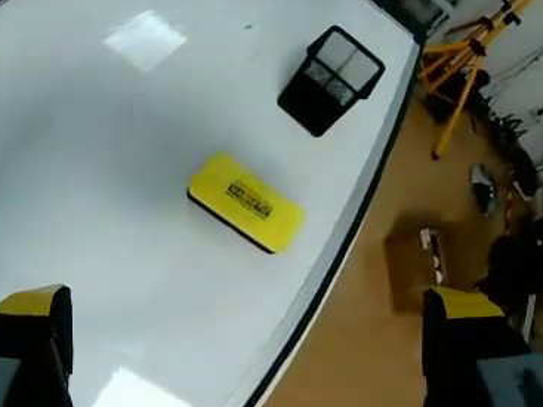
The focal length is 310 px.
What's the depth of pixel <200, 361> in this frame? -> 10.3 inches
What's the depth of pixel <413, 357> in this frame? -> 49.1 inches
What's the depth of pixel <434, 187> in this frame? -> 62.7 inches
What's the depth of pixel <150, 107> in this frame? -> 12.2 inches
